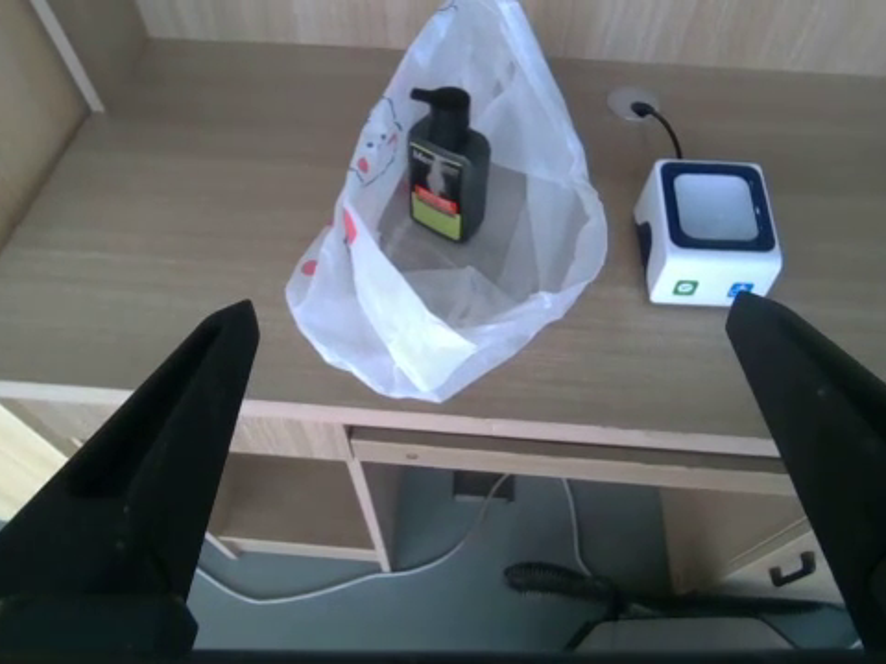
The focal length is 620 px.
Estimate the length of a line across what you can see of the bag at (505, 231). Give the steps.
Actual size ≈ 19.4 cm
Edges: (358, 143), (589, 281)
Size in pixels = √((589 - 358)² + (281 - 143)²) = 269 px
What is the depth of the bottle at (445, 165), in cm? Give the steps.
Actual size ≈ 6.6 cm
Edges: (408, 165), (490, 165)
Size in pixels = 490 - 408 = 82 px
Distance from the camera = focal length × actual size / size in pixels = 620 × 6.6 / 82 = 49.9 cm
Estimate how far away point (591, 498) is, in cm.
113.5
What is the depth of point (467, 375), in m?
0.448
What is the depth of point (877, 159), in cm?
61.7
